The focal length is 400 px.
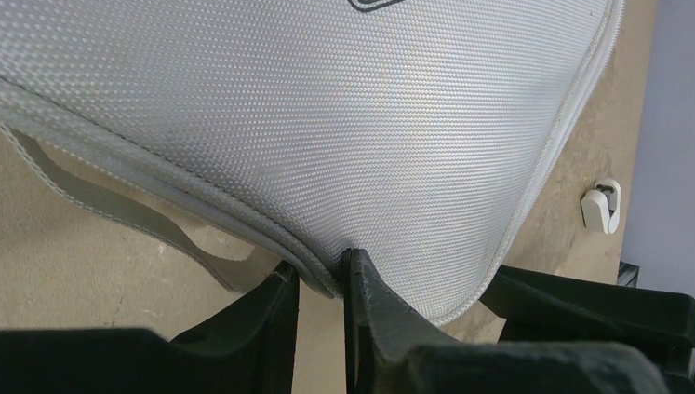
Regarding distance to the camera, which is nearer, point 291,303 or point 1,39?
point 1,39

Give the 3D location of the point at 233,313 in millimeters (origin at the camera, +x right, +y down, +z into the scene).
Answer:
(-25, 26, 90)

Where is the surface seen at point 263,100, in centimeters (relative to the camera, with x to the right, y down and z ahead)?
(-2.4, -2.8, 11.5)

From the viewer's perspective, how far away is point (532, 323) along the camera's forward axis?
0.221 m

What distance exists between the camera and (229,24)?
10.6 centimetres

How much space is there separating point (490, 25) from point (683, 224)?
1.993 ft

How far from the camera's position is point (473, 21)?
0.501 feet

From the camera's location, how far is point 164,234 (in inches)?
7.03

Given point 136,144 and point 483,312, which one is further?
point 483,312

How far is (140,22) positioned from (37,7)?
20 mm

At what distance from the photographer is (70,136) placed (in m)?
0.090

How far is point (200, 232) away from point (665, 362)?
0.730 feet

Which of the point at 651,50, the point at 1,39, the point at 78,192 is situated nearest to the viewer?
the point at 1,39

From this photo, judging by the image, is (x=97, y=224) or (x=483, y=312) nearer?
(x=97, y=224)

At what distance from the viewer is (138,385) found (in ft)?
0.130

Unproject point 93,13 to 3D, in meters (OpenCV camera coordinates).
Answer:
(-0.058, -0.042, 0.090)

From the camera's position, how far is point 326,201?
13.4 centimetres

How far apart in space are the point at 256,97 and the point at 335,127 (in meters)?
0.029

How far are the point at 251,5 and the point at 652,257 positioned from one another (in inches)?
29.05

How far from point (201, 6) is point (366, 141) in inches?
2.54

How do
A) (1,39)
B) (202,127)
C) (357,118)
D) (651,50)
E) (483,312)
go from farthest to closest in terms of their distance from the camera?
1. (651,50)
2. (483,312)
3. (357,118)
4. (202,127)
5. (1,39)

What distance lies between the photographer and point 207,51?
0.105 metres

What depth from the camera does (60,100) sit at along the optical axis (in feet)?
0.291
